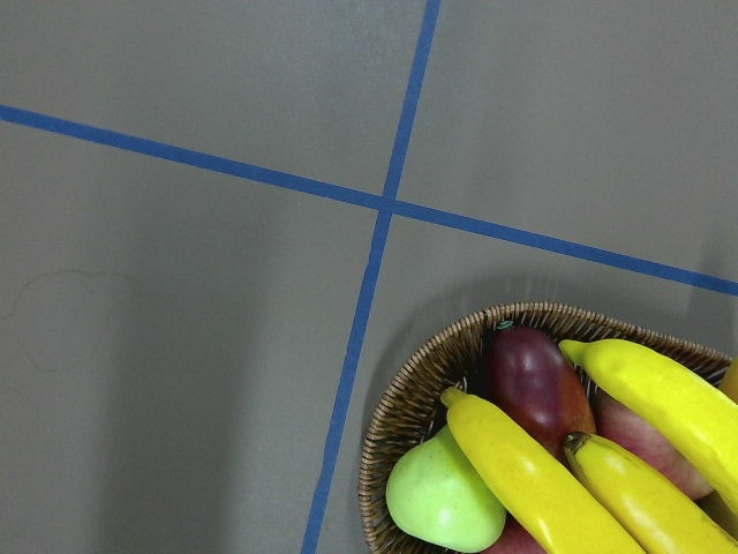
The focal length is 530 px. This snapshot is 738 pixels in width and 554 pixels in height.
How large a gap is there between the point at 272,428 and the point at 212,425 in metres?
0.04

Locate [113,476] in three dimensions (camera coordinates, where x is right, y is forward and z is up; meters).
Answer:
(-0.174, 0.362, -0.137)

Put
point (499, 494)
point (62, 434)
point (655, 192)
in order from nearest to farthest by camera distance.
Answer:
point (499, 494)
point (62, 434)
point (655, 192)

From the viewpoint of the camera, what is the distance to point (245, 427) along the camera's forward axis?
37.1cm

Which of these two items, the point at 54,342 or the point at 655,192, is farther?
the point at 655,192

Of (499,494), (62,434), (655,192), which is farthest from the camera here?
(655,192)

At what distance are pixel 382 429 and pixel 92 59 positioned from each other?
0.32m

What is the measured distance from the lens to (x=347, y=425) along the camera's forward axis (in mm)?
377

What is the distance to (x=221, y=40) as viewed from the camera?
1.220 ft

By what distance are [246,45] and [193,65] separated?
0.129ft

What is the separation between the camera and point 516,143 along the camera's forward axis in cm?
39.1

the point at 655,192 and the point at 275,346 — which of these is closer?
the point at 275,346

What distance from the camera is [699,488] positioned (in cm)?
31.2

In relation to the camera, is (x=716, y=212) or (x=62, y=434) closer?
(x=62, y=434)

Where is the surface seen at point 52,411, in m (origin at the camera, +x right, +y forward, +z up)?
(-0.214, 0.359, -0.092)

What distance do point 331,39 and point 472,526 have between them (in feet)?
1.09

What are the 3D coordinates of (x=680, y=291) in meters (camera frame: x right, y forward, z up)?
(0.236, 0.402, -0.013)

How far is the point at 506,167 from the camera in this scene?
1.280 ft

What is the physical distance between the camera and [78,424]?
0.36m

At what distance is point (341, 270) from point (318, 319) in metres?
0.04

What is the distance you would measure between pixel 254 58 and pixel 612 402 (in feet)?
1.08

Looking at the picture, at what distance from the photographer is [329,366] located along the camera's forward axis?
1.235 feet

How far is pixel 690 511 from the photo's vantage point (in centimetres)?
26.0
